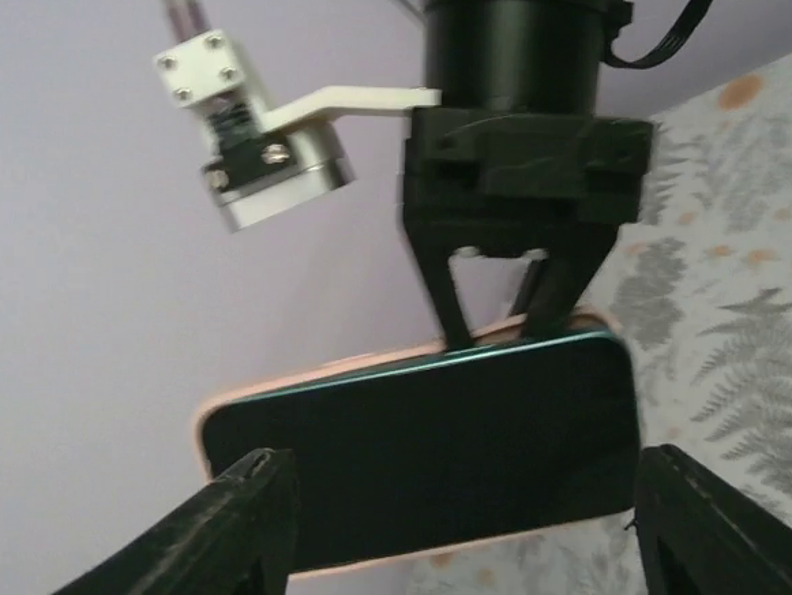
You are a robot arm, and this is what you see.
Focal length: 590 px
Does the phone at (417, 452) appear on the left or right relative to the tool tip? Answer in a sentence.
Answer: To bring the tool in line with the phone at (417, 452), nudge it left.
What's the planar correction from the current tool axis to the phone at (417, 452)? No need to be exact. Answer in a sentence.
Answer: It's 1 cm to the left and 7 cm down in the gripper's frame.
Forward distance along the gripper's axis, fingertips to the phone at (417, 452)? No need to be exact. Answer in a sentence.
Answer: The remaining forward travel before the fingers are even with the phone at (417, 452) is 8 cm.
